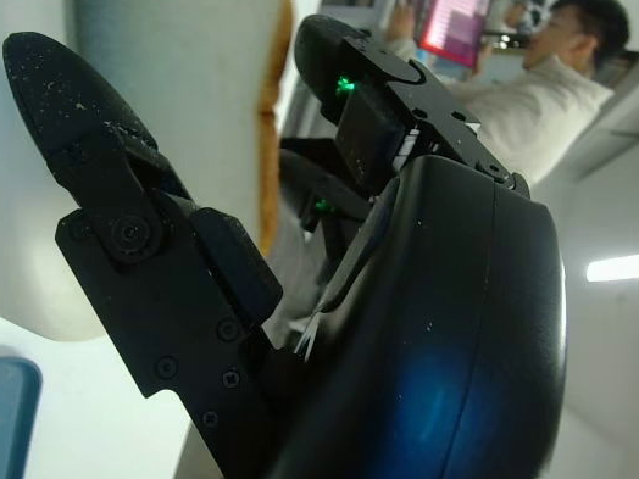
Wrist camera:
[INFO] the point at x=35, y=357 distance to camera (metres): 0.280
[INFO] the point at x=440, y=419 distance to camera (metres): 0.052
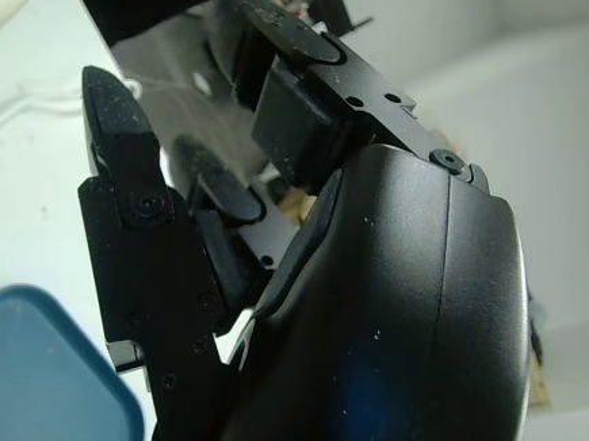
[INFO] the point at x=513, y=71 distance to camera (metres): 3.042
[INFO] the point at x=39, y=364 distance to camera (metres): 0.249
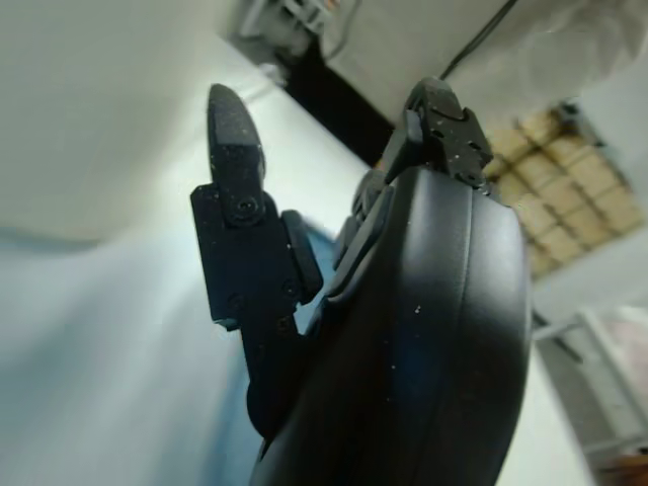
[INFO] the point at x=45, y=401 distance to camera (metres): 0.117
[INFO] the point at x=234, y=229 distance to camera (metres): 0.079
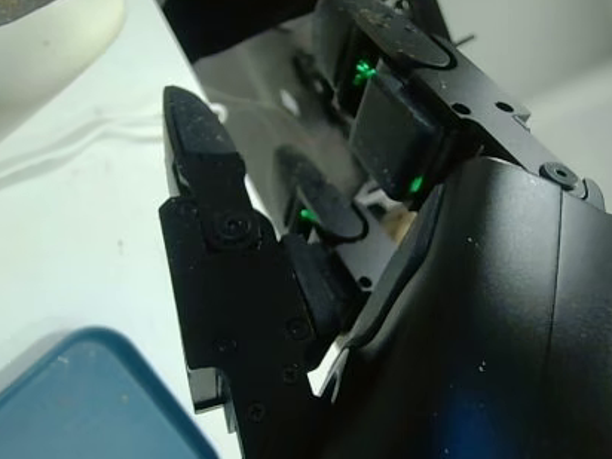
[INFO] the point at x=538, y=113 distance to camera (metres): 2.930
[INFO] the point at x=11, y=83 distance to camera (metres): 0.116
